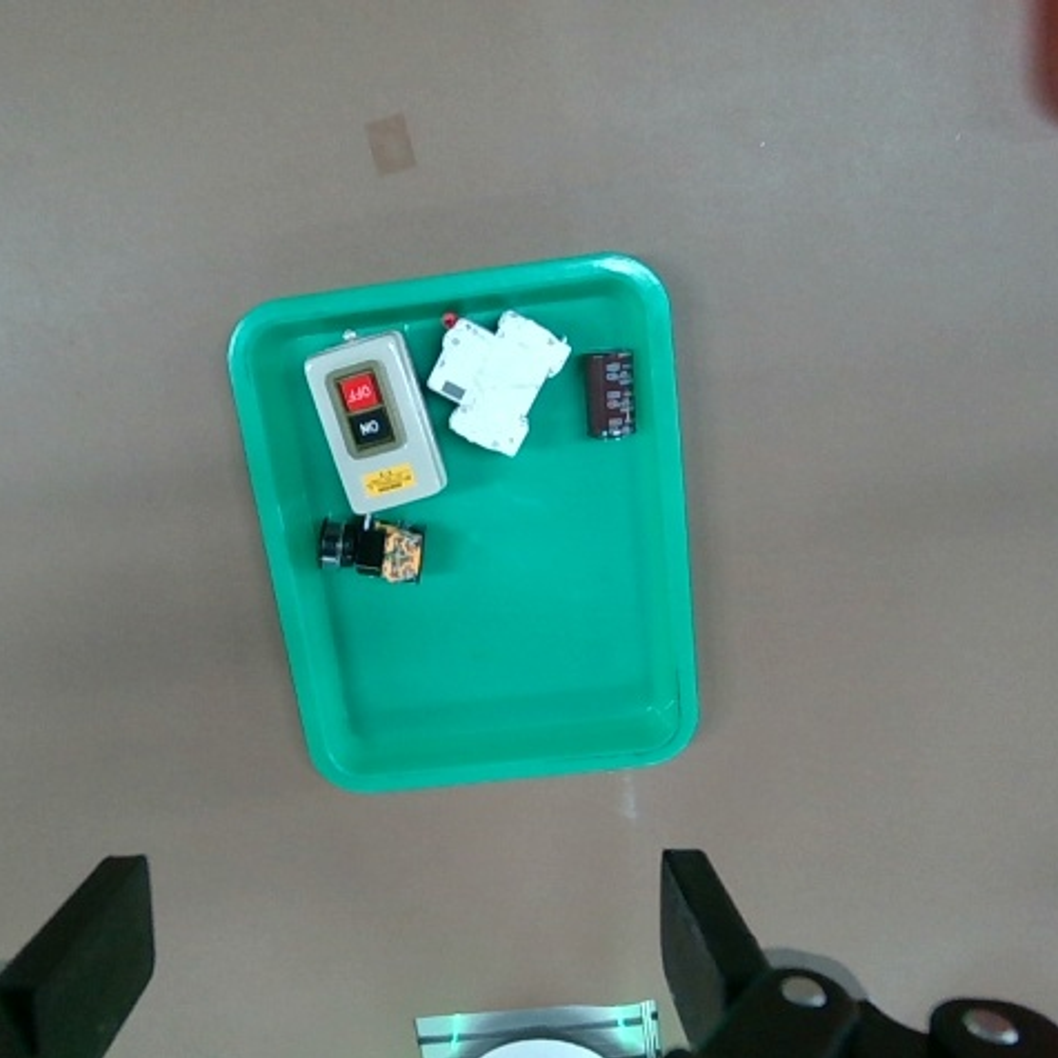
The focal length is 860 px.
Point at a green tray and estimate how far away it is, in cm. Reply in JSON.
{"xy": [539, 650], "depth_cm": 59.4}
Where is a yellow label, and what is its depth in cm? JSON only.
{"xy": [392, 478], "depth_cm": 51.8}
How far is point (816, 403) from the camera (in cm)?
53.5
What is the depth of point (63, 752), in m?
0.64
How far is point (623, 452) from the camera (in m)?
0.55
